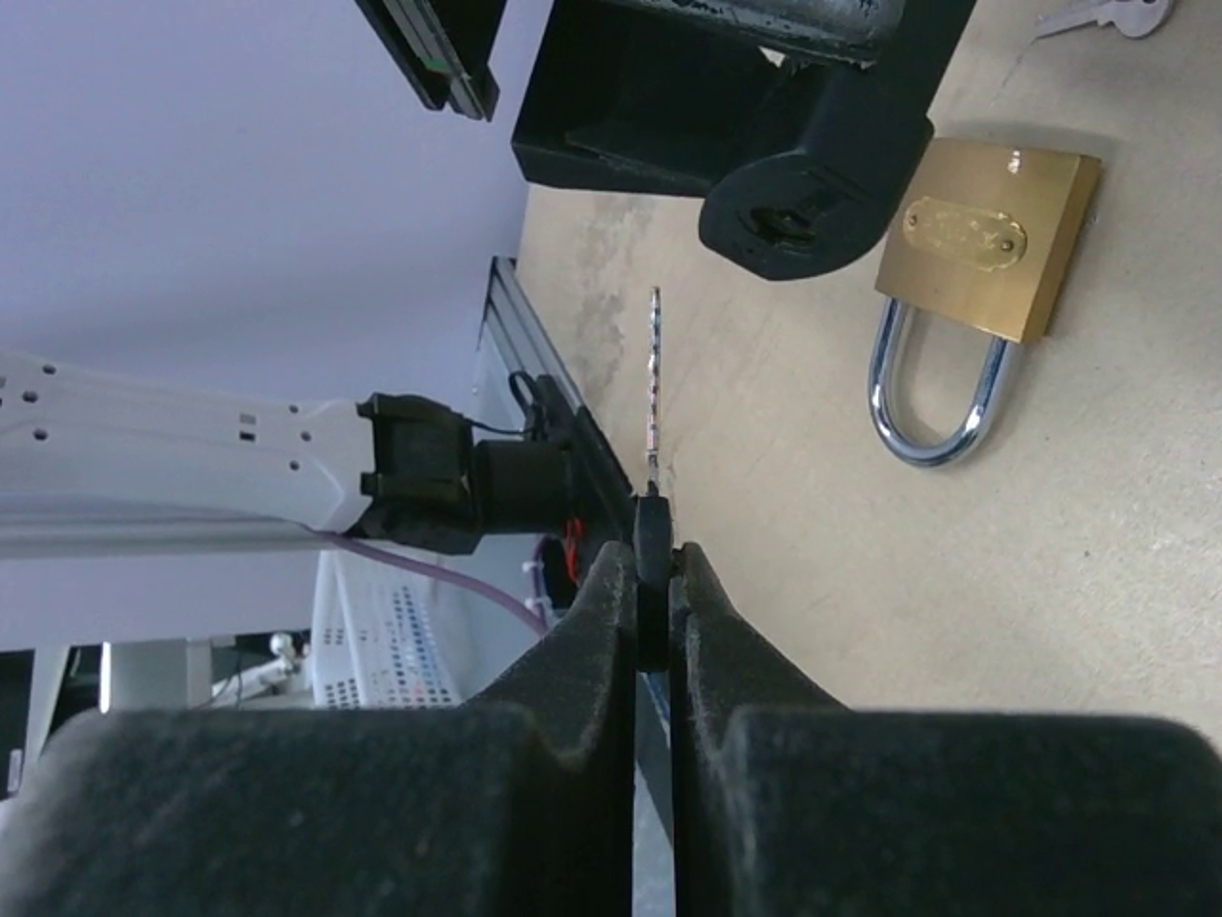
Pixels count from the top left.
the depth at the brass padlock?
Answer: I'd say 0.234 m.
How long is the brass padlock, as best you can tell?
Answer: Around 0.098 m long.
